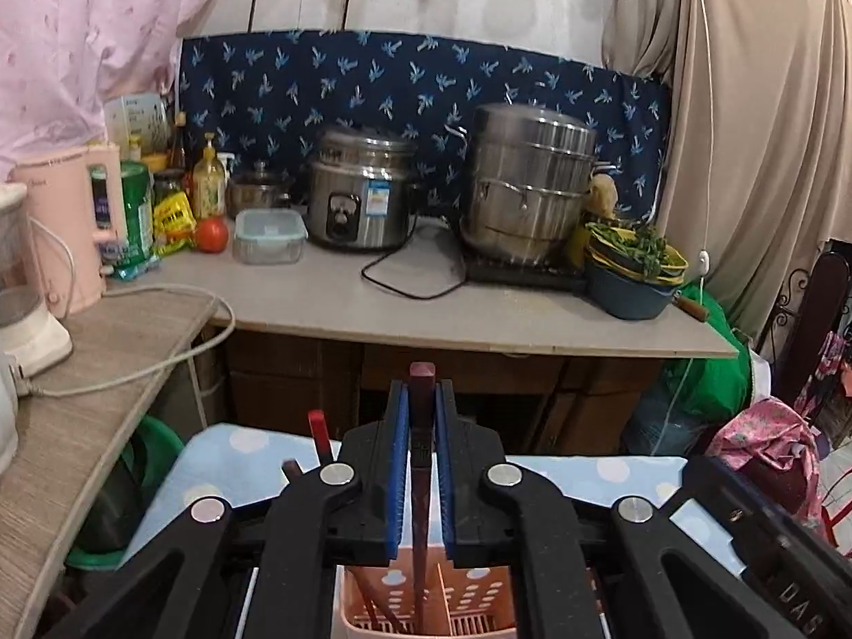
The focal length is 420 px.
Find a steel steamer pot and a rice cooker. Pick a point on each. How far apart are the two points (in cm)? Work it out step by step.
Steel steamer pot: pixel (530, 194), depth ~ 80.0 cm
Rice cooker: pixel (362, 208), depth ~ 87.7 cm
Gap across the image ~ 33.9 cm
Depth gap = 87.7 - 80.0 = 7.7 cm
Straight-line distance = sqrt(gap across the image**2 + depth gap**2) = sqrt(33.9**2 + 7.7**2) = 34.8 cm
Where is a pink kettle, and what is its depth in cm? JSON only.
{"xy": [73, 222], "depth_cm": 46.7}
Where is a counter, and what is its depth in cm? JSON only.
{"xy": [489, 311], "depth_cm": 77.6}
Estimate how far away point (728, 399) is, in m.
0.865
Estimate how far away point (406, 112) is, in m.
1.074
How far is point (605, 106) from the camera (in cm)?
107.3
